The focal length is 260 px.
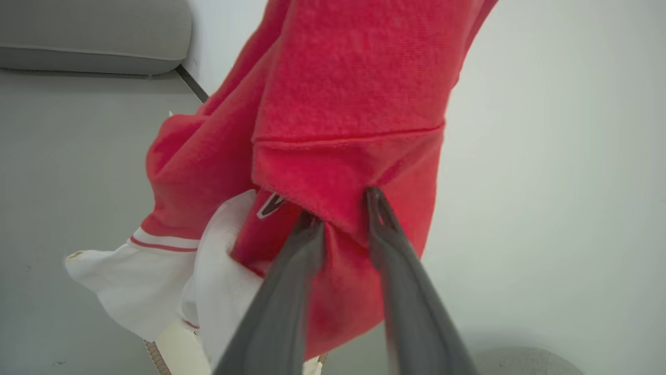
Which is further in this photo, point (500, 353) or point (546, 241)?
point (500, 353)

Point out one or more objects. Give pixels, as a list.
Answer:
- red garment [354,78]

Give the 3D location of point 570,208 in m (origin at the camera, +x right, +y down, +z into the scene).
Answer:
(0.383, 0.036, 0.405)

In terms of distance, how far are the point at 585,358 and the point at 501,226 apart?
0.267 metres

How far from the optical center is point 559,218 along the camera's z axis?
41.6 cm

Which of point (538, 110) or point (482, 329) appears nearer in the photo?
point (538, 110)

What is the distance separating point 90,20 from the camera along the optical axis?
609 millimetres

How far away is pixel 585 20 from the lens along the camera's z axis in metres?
0.349

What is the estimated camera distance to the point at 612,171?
1.197 feet

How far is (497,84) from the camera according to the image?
436 millimetres

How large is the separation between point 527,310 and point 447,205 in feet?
0.787

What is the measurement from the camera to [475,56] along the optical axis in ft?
1.461

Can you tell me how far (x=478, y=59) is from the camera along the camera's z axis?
444 millimetres

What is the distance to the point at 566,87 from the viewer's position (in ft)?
1.248

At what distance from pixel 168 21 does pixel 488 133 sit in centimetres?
93.2

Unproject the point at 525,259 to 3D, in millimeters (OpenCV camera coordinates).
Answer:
(345, 132, 455)

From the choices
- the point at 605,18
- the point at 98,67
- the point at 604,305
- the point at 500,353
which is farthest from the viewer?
the point at 98,67

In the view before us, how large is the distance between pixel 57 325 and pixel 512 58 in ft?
2.727
